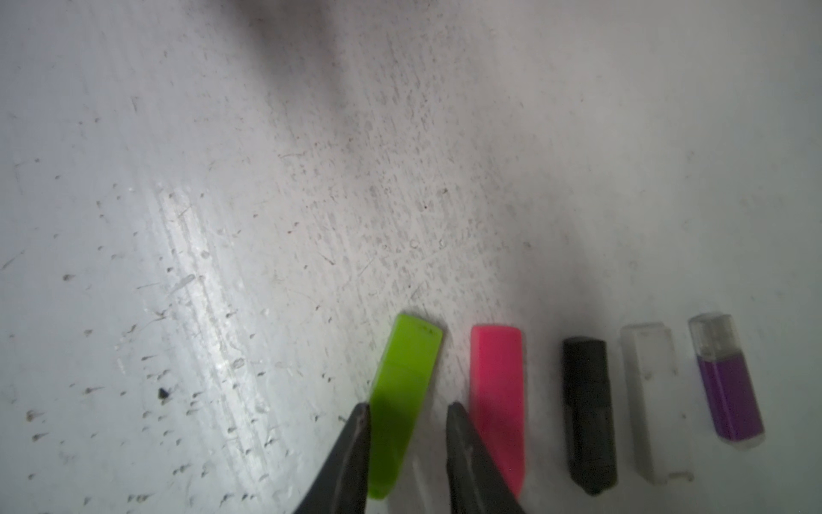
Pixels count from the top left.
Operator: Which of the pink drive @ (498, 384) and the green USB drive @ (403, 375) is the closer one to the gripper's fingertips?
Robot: the green USB drive
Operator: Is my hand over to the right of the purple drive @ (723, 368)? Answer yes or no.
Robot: no
